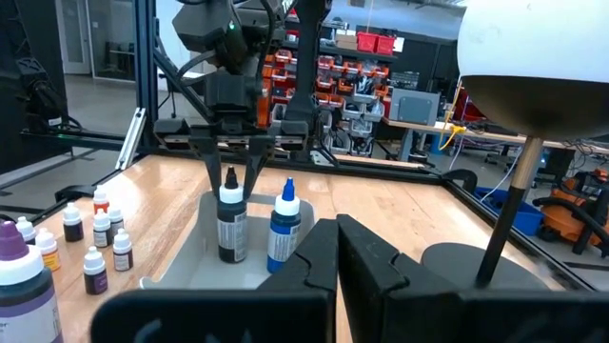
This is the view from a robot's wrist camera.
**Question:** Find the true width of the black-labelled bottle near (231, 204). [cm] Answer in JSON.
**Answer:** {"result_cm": 3.3}

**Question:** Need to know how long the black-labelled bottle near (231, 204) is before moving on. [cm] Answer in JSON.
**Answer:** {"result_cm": 11.6}

